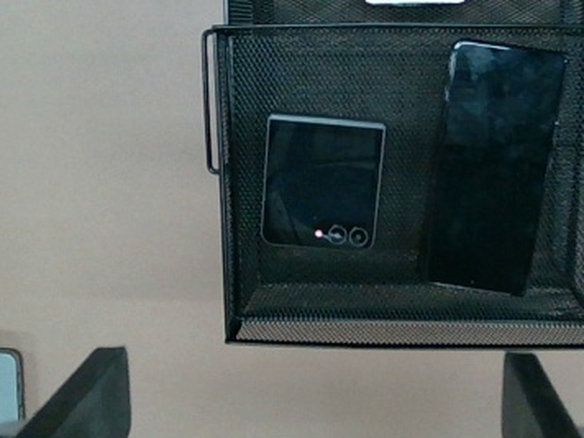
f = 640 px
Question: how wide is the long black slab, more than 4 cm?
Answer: Yes

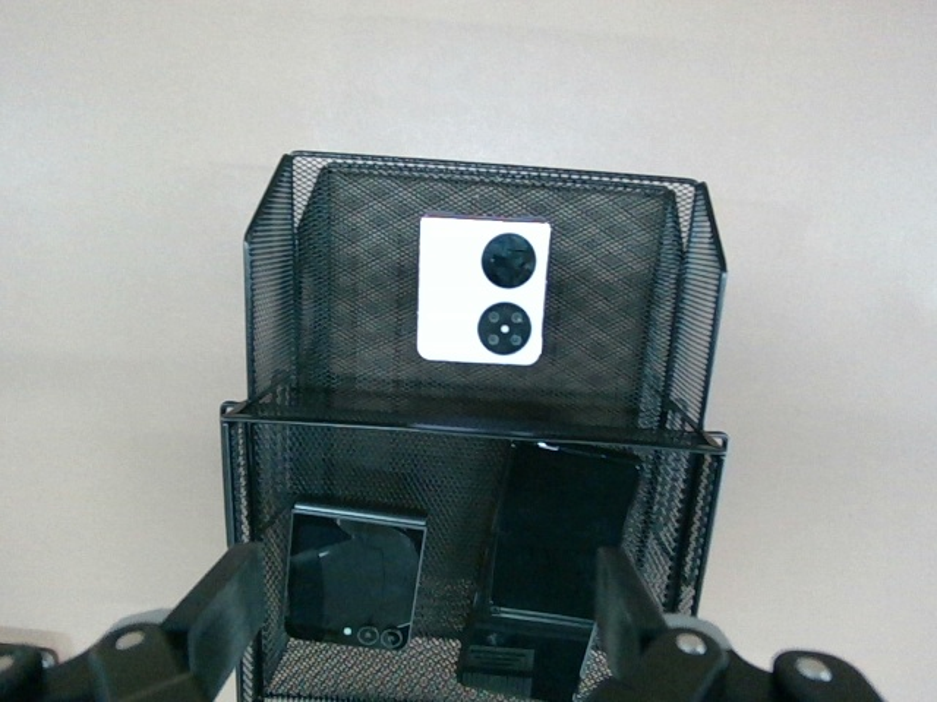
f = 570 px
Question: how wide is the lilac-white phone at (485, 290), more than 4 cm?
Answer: Yes

